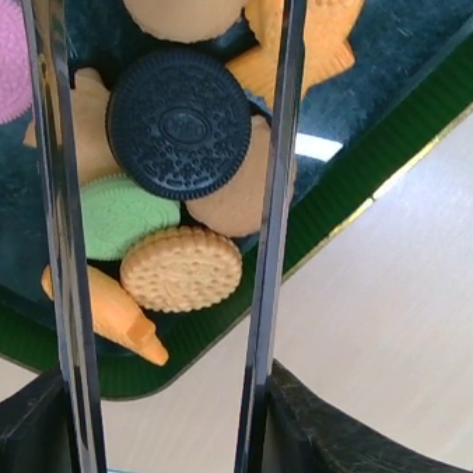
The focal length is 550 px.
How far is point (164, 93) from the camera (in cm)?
16.5
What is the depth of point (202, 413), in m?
0.30
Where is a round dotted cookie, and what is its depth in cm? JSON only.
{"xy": [181, 269], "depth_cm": 21.0}
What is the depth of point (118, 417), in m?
0.30
